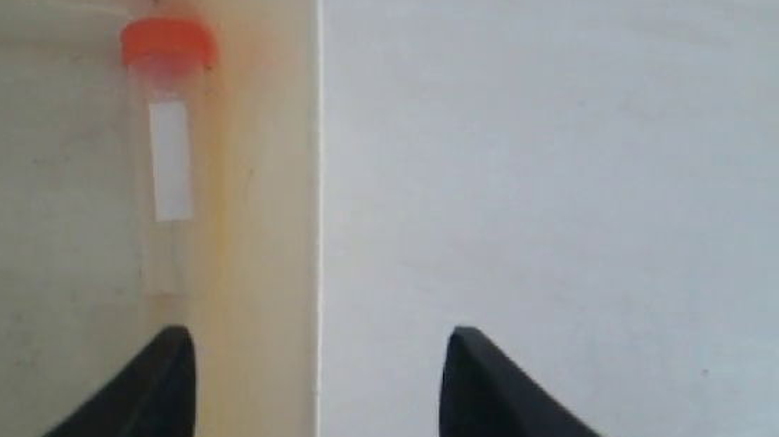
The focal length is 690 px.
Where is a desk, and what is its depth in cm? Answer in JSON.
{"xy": [553, 166], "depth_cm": 33.0}
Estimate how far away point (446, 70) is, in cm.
32.7
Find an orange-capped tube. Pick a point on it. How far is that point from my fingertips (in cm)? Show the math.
Where the fingertips would meet: pixel (324, 375), depth ≈ 12.0 cm
Orange-capped tube: pixel (166, 151), depth ≈ 28.9 cm
Ahead = object depth - fingertip depth = 28.9 - 12.0 = 16.9 cm
Right of the fingertips ≈ -6.6 cm
Down from the fingertips ≈ -4.9 cm
Distance = √(ahead² + right² + down²) = √(16.9² + (-6.6)² + (-4.9)²) = 18.8 cm
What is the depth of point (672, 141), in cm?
34.6
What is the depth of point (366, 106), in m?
0.316
